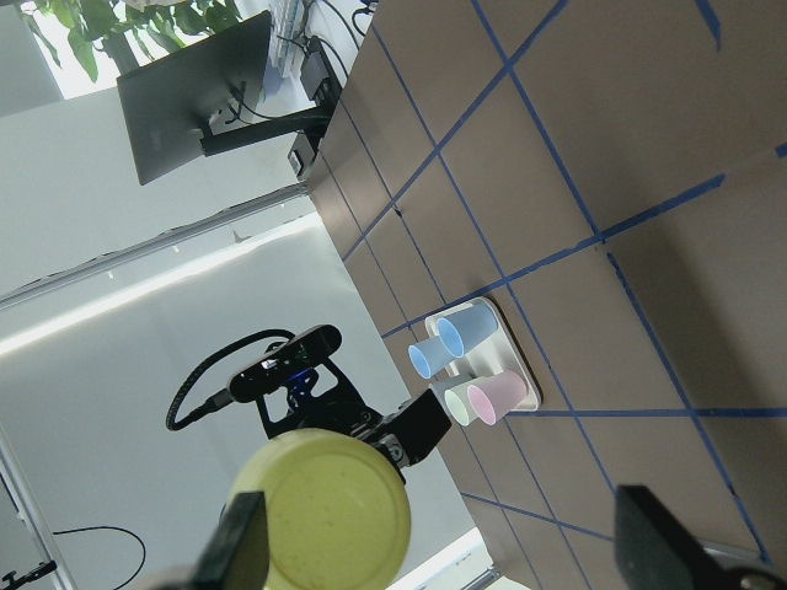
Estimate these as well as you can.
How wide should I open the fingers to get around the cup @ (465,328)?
It measures about 0.063m.
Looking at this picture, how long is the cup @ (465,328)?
Best guess, 0.101m.
